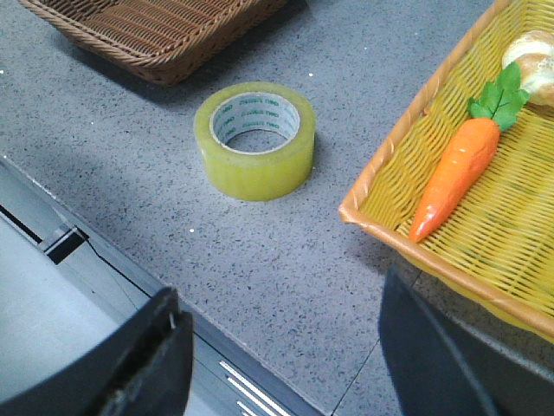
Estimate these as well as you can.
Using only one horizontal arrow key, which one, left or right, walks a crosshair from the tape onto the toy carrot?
right
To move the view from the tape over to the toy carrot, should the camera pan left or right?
right
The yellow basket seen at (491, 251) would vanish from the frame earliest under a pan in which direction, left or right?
left
